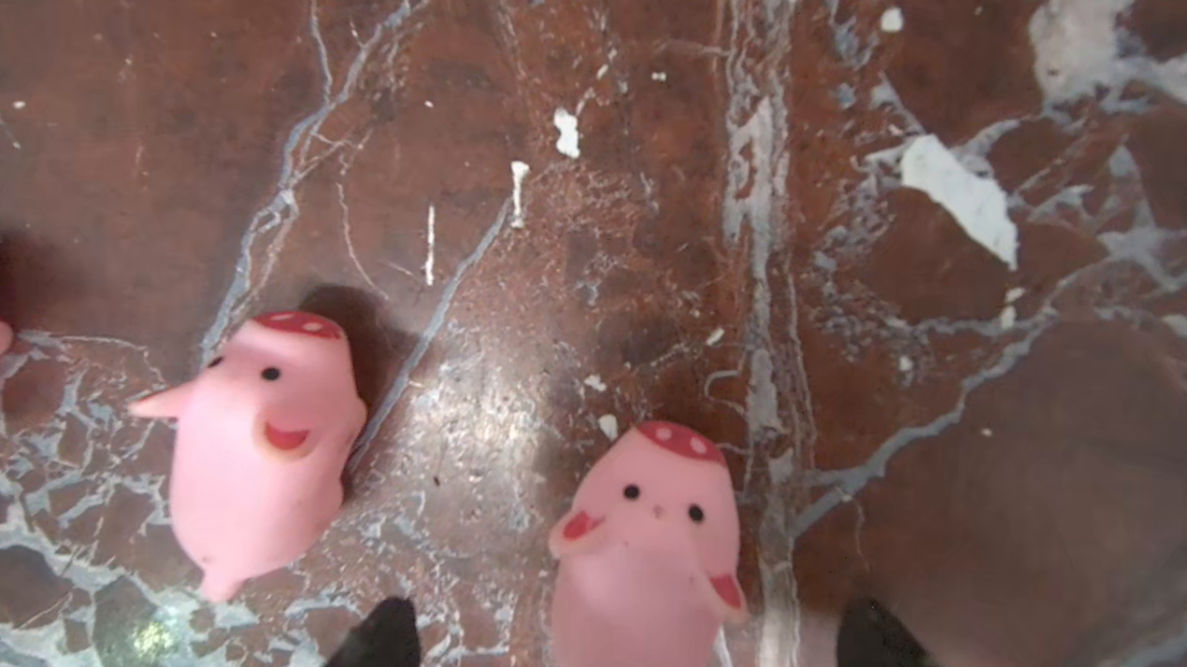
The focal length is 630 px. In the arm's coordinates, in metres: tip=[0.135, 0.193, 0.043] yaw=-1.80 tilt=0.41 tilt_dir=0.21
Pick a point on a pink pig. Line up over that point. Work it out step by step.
Pink pig: pixel (647, 596)
Where the gripper would land: (623, 589)
Offset right in the image ≈ 0.004 m
Offset up in the image ≈ 0.000 m
Image right, in the arm's axes = (cos(yaw), sin(yaw)) = (cos(-1.80), sin(-1.80)) = (-0.227, -0.974)
Image up, in the arm's axes = (-sin(yaw), cos(yaw)) = (0.974, -0.227)
Move = offset right × image right + offset up × image up = 0.004 × (-0.227, -0.974) + 0.000 × (0.974, -0.227) = (-0.001, -0.004) m
Target = tip + move = (0.135, 0.193) + (-0.001, -0.004) = (0.134, 0.189) m
Distance to move = √((-0.001)² + (-0.004)²) = 0.004 m
Lined up to begin with (within 0.02 m)? 0.004 < 0.02, so yes
